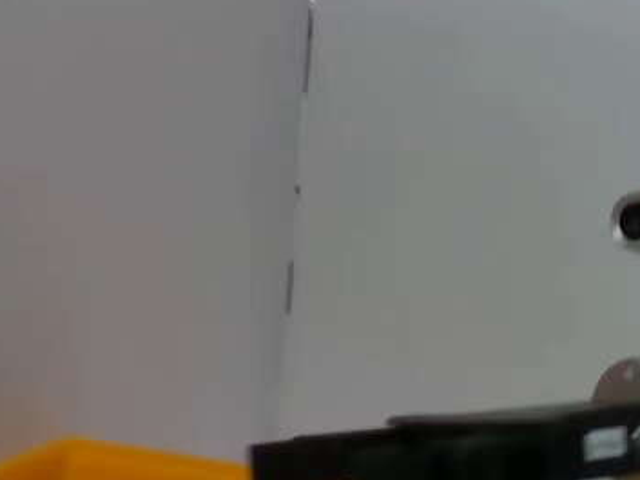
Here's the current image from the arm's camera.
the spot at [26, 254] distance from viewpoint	0.588 meters
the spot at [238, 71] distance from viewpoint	0.791 meters
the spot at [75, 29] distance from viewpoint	0.607 meters
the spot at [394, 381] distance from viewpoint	0.890 meters
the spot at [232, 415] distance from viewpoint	0.849 meters
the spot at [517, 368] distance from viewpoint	0.854 meters
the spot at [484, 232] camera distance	0.858 meters
